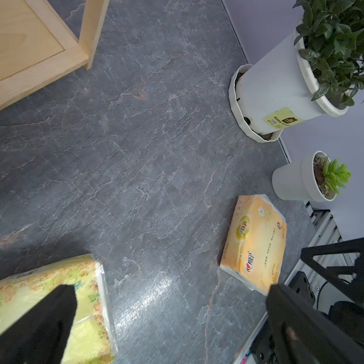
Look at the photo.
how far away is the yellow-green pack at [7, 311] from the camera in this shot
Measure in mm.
152 mm

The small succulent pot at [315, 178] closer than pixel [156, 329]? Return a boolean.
false

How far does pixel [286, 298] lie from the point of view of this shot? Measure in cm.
8.3 cm

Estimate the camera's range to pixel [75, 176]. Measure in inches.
9.3 in

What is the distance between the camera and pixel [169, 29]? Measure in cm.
36.6 cm

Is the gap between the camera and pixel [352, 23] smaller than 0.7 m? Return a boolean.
true

